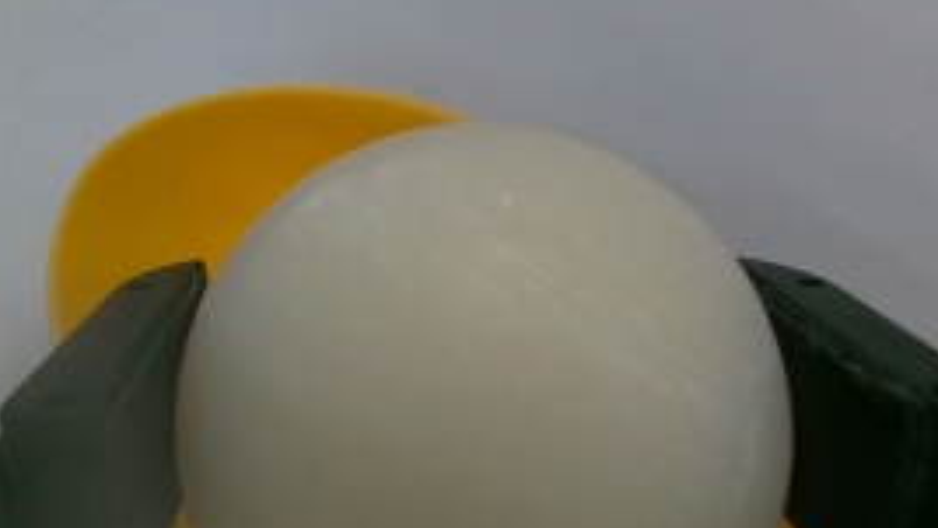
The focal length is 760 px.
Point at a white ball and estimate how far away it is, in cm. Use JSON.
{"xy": [484, 410], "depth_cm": 7.2}
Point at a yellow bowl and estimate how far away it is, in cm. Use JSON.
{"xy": [183, 180], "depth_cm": 12.4}
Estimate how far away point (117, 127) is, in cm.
18.4
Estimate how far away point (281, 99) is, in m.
0.12
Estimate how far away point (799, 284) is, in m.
0.09
